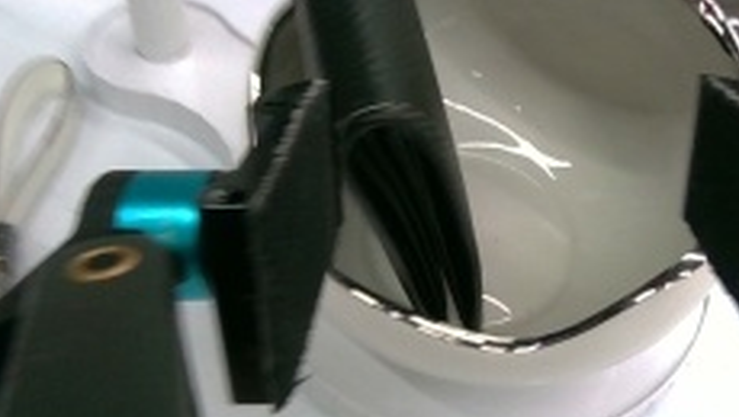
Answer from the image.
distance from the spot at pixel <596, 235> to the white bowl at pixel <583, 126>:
0.035 m
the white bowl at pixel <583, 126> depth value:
0.215 m
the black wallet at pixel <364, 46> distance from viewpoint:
0.133 m
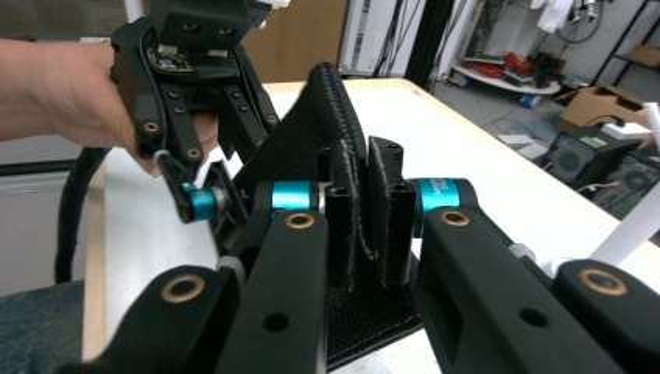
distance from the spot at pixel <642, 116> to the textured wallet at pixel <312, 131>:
2.582 m
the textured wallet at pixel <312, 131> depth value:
0.137 m
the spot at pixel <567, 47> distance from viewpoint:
2.939 m
